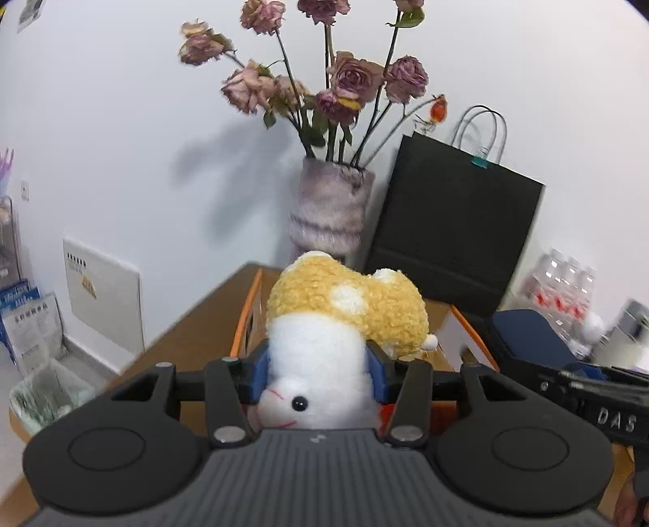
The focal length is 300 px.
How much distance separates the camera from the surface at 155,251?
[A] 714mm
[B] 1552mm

A

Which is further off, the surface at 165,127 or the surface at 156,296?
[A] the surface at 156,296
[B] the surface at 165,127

A

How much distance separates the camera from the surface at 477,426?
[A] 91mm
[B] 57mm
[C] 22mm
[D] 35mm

B

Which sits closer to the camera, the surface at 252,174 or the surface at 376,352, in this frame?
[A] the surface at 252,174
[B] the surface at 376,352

B

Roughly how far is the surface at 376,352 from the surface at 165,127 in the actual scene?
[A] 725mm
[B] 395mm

A

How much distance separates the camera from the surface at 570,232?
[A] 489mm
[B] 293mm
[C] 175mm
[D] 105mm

A

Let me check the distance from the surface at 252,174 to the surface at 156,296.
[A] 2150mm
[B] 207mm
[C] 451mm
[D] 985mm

C

